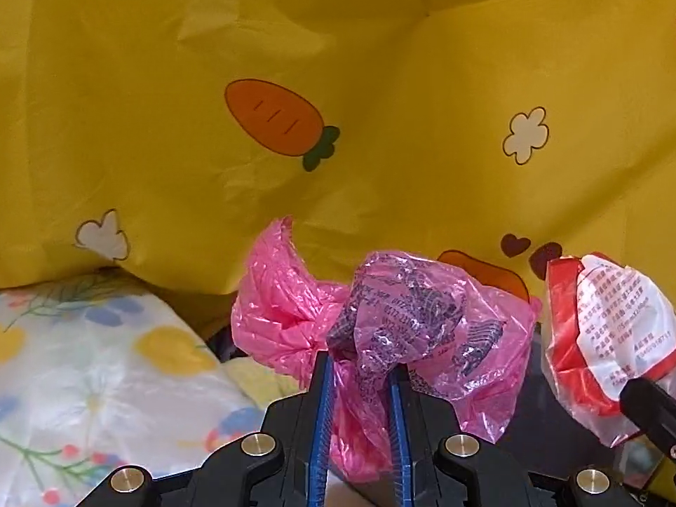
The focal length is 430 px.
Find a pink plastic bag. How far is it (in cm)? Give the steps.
Pixel: (461, 334)
Endpoints: (341, 472), (403, 253)
Span in the image = sqrt((403 - 341)^2 + (472 - 253)^2) = 228 px
Physical span ≈ 7.5 cm
Distance = focal length * physical span / span in the image = 430 * 7.5 / 228 = 14.1 cm
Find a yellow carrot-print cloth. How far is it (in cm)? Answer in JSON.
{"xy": [499, 43], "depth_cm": 46.0}
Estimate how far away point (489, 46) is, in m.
0.472
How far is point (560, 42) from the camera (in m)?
0.408
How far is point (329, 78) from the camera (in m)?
0.500
